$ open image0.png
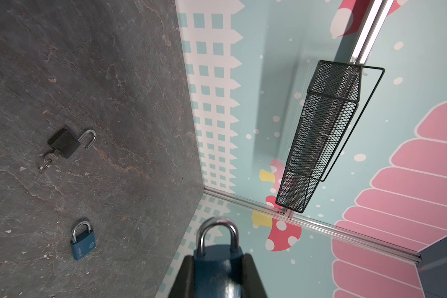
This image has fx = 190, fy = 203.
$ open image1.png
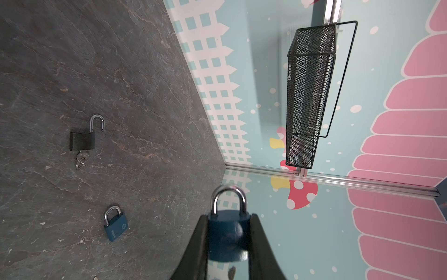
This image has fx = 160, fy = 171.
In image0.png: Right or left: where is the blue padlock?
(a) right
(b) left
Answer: (b) left
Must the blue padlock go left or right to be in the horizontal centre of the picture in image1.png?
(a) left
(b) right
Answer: (b) right
